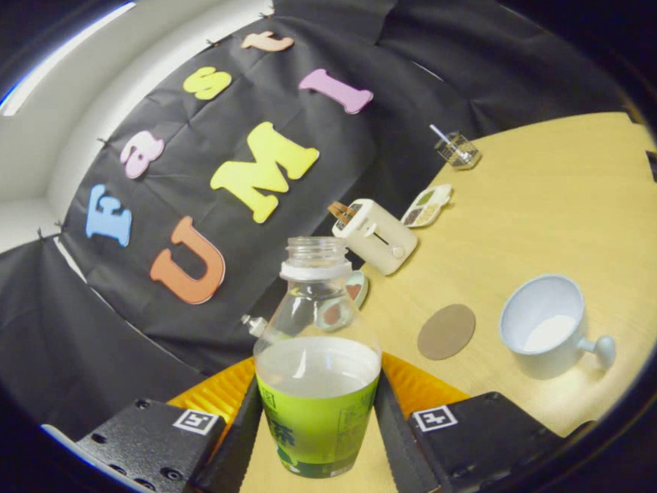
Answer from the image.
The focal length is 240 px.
<question>how much deeper in the frame is the point at [453, 229] than the point at [297, 248]
[A] 10 cm
[B] 44 cm
[C] 21 cm
[D] 90 cm</question>
<answer>[B]</answer>
<question>What's the z-distance of the point at [129, 197] from the camera?
[A] 47 cm
[B] 77 cm</question>
<answer>[B]</answer>
<question>Please compute the straight-line distance between the point at [297, 248] and the point at [453, 229].
[A] 11 cm
[B] 54 cm
[C] 19 cm
[D] 32 cm</question>
<answer>[B]</answer>
<question>which of the point at [394, 377] and the point at [162, 292] does the camera see from farther away
[A] the point at [394, 377]
[B] the point at [162, 292]</question>
<answer>[B]</answer>
<question>Checking: how far is the point at [202, 223] from my camera right now?
[A] 82 cm
[B] 40 cm</question>
<answer>[A]</answer>
